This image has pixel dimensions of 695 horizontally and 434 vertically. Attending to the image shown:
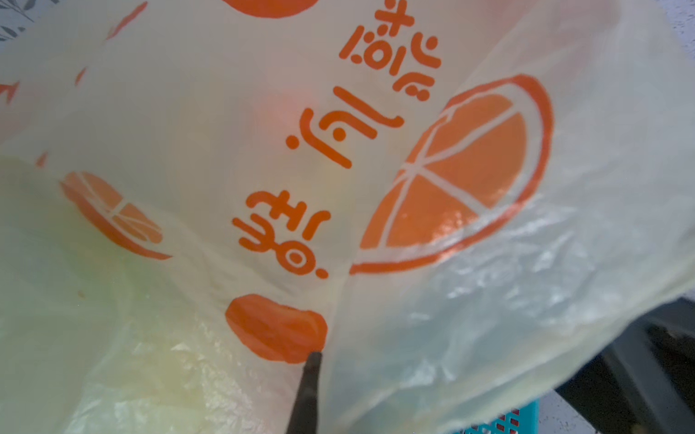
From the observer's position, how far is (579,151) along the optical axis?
5.5cm

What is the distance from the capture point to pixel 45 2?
16.9 centimetres

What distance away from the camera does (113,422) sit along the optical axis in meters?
0.103

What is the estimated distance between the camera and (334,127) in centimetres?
13.0

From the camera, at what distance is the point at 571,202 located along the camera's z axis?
0.053m

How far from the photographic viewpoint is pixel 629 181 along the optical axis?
0.054 m

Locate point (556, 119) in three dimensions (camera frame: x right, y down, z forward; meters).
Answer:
(0.037, -0.017, 0.056)

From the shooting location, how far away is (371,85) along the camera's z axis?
130 mm

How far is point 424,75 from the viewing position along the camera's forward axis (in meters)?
0.129

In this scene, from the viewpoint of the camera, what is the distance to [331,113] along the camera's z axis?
13.0cm
